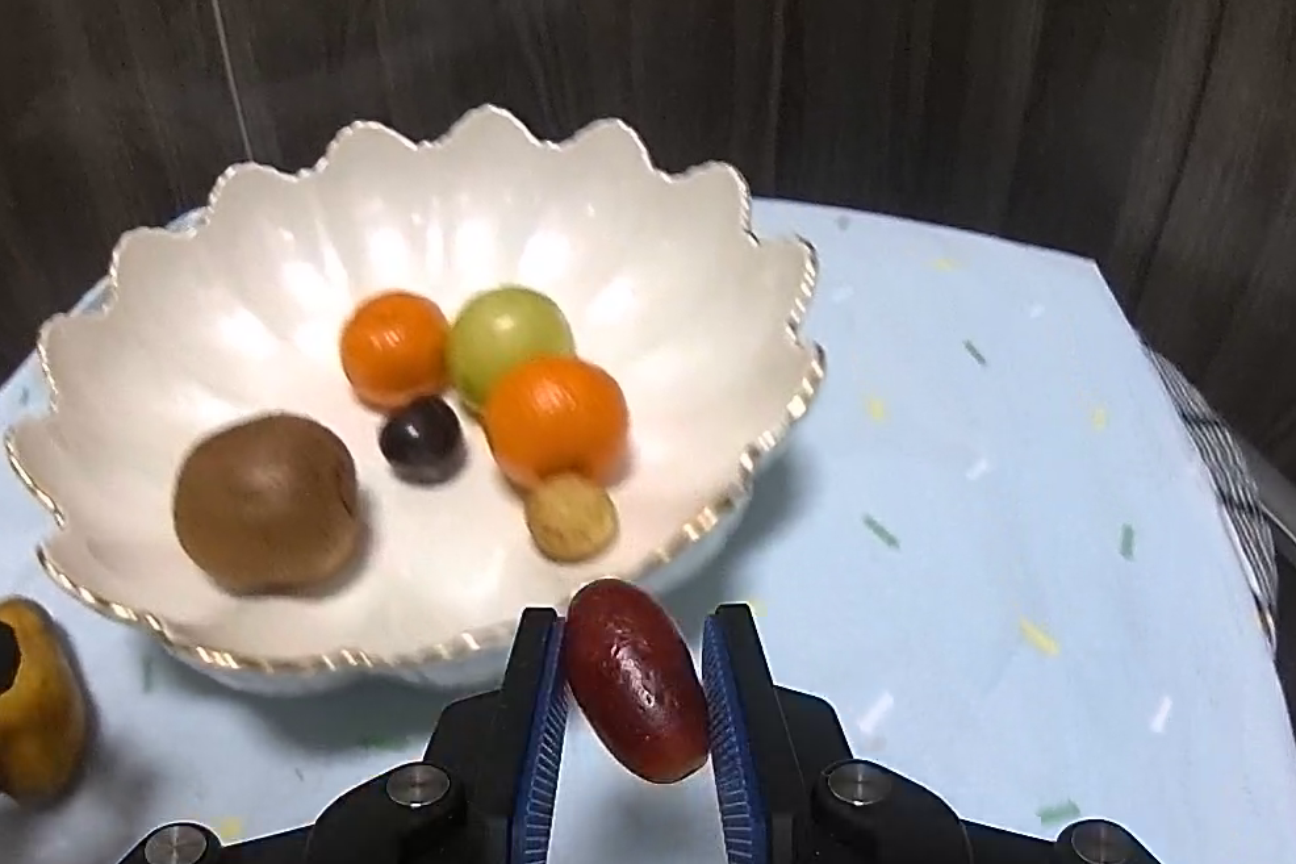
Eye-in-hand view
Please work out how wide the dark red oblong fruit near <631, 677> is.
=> 1.8 centimeters
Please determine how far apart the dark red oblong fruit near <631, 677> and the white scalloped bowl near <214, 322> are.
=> 28.7 centimeters
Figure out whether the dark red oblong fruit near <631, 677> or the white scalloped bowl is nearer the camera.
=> The dark red oblong fruit
